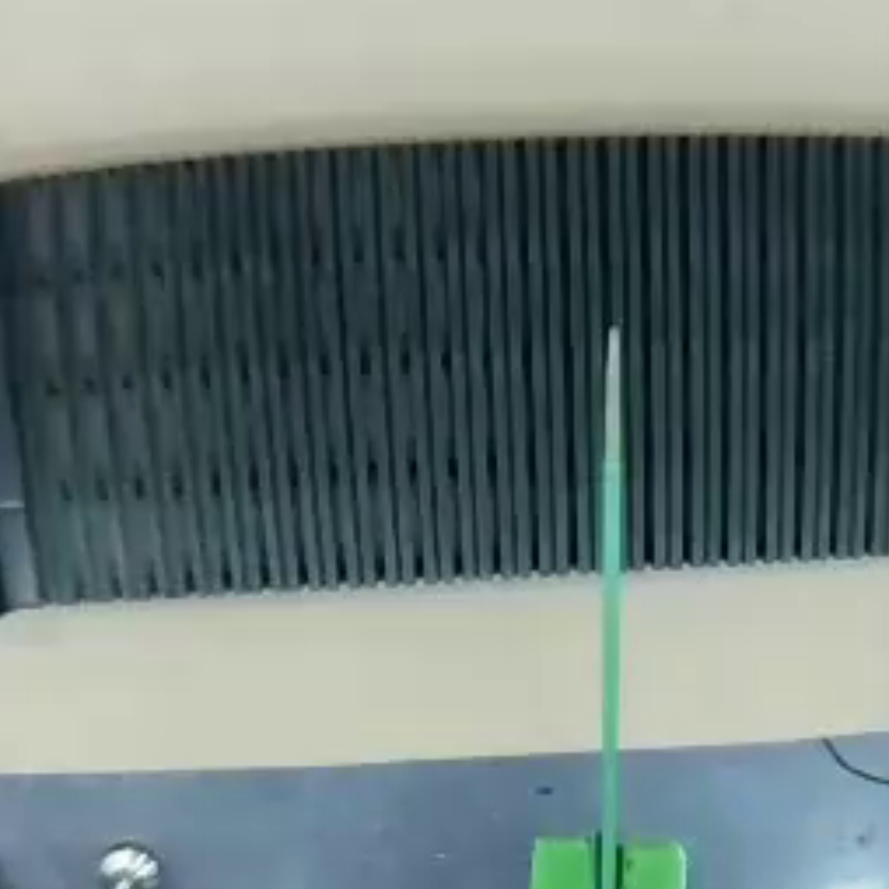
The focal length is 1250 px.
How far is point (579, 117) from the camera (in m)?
0.478
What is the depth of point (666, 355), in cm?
49.1
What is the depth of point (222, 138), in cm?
46.5
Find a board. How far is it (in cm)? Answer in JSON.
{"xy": [673, 369], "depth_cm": 49.2}
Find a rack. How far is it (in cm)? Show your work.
Pixel: (166, 372)
Edge pixels: (470, 142), (497, 579)
Size in pixels = sqrt((497 - 470)^2 + (579 - 142)^2) = 438 px
True size ≈ 17.7 cm
Distance from the camera = focal length * true size / size in pixels = 1250 * 17.7 / 438 = 50.5 cm
